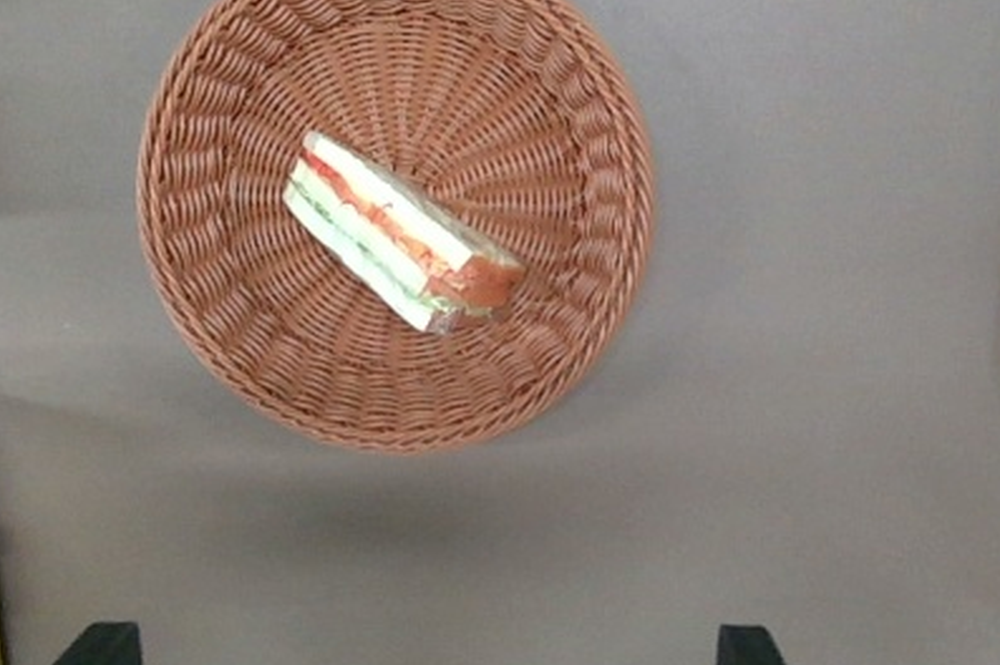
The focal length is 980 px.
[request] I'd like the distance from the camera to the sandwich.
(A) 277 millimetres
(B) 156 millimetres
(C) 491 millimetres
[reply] C
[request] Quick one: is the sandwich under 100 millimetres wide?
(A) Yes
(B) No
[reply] A
